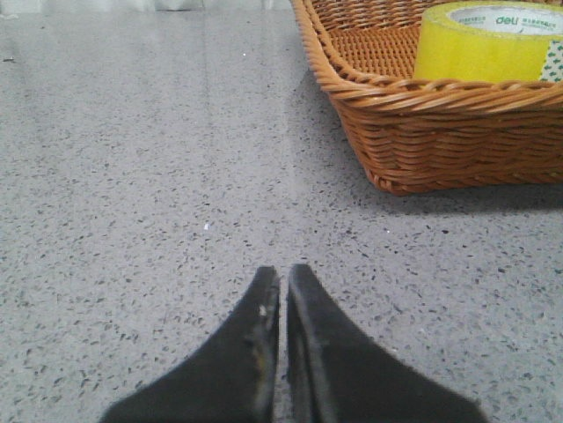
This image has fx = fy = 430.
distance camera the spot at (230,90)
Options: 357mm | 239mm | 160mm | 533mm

357mm

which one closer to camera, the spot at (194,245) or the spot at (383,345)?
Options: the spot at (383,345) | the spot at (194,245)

the spot at (383,345)

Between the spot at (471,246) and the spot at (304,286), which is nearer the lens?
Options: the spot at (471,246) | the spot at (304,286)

the spot at (304,286)

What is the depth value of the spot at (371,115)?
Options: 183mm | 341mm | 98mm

183mm

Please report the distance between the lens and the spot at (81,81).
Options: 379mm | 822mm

379mm

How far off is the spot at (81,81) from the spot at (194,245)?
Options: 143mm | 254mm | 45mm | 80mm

254mm

